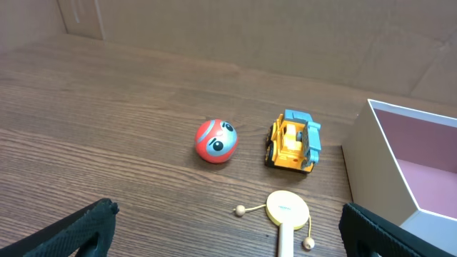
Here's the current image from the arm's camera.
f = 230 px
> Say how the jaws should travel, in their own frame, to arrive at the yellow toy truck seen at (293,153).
Right 0.080 meters, down 0.083 meters and forward 0.177 meters
